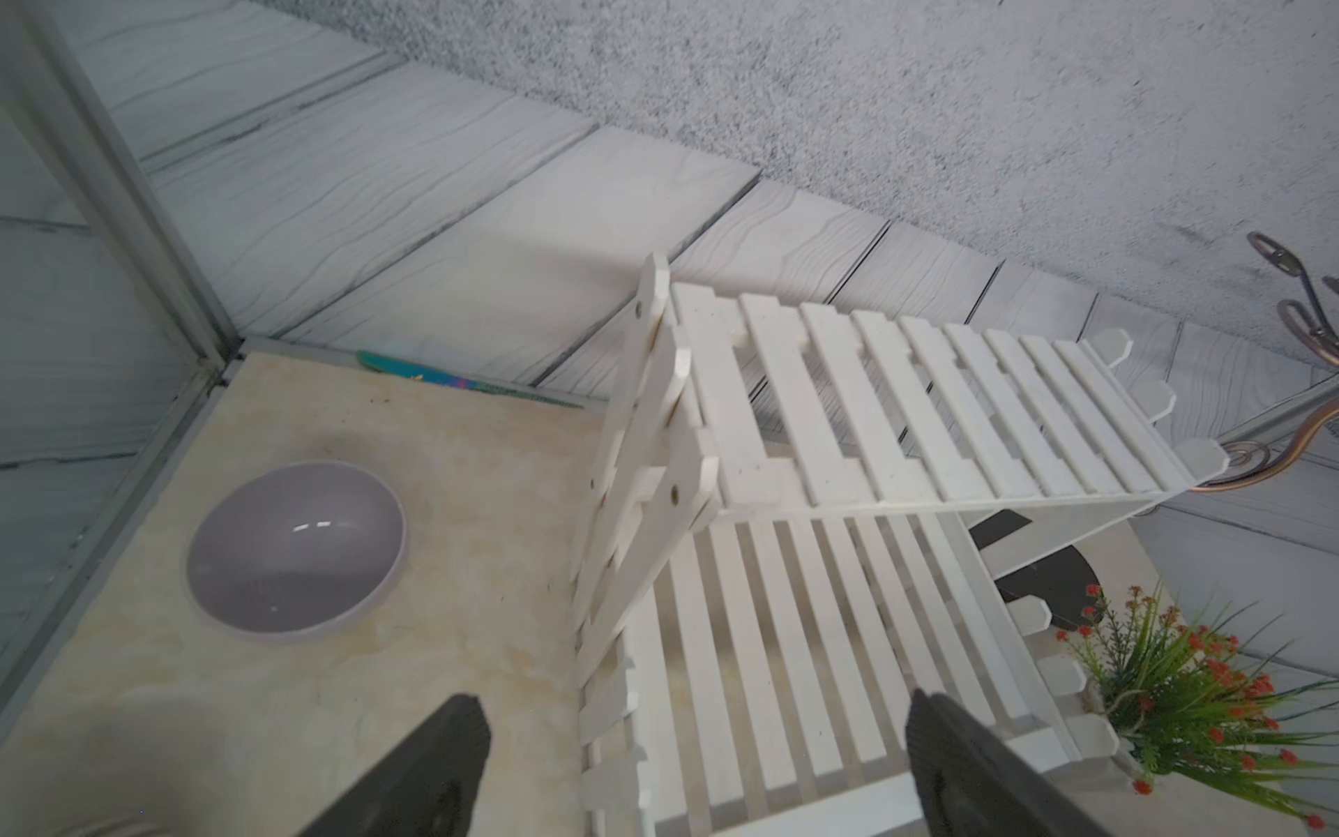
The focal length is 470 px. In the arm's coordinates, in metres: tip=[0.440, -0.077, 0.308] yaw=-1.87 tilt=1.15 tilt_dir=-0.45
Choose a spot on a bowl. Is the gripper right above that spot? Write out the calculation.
Bowl: pixel (296, 550)
Spot straight below the gripper: (546, 787)
Error right in the picture ≈ -0.197 m
Error up in the picture ≈ 0.127 m
Picture right, in the arm's axes = (cos(yaw), sin(yaw)) = (cos(-1.87), sin(-1.87)) = (-0.295, -0.956)
Picture up, in the arm's axes = (-sin(yaw), cos(yaw)) = (0.956, -0.295)
Move = error right × picture right + error up × picture up = -0.197 × (-0.295, -0.956) + 0.127 × (0.956, -0.295) = (0.180, 0.151) m
New position = tip + move = (0.440, -0.077) + (0.180, 0.151) = (0.620, 0.074) m
Length of the move = √(0.180² + 0.151²) = 0.235 m
Lined up (within 0.02 m)? 0.235 ≥ 0.02, so no
